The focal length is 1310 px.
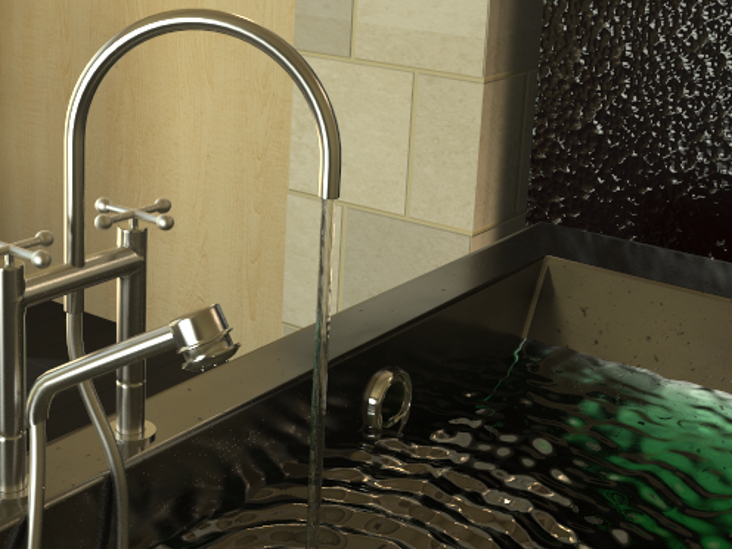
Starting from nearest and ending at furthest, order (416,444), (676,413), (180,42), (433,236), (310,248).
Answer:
1. (416,444)
2. (676,413)
3. (433,236)
4. (310,248)
5. (180,42)

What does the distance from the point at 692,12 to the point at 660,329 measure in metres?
0.65

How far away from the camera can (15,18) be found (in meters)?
3.69

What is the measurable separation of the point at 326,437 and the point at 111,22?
2155 millimetres

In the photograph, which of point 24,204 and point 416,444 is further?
point 24,204

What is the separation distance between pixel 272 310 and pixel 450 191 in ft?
2.99

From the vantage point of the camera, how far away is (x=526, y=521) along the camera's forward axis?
4.87 feet

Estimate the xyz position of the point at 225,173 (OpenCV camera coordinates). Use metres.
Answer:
(-0.37, -0.26, 3.38)

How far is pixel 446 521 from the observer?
1.48m

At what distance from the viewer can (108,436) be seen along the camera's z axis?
1.28 meters

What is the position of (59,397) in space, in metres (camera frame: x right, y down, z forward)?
(-0.76, 0.30, 3.23)

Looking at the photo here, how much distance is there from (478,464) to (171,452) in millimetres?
421

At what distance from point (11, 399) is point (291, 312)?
68.5 inches

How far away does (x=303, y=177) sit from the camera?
2823 mm

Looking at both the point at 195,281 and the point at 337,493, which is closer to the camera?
the point at 337,493

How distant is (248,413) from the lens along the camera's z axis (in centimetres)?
147

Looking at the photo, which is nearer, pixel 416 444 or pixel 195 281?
pixel 416 444

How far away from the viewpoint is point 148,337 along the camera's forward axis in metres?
1.13

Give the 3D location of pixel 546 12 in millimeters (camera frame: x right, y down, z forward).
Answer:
(337, -488, 2433)

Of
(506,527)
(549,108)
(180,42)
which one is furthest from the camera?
(180,42)

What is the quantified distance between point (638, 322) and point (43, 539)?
1023mm

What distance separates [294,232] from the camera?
2873 millimetres

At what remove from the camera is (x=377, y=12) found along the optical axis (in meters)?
2.62
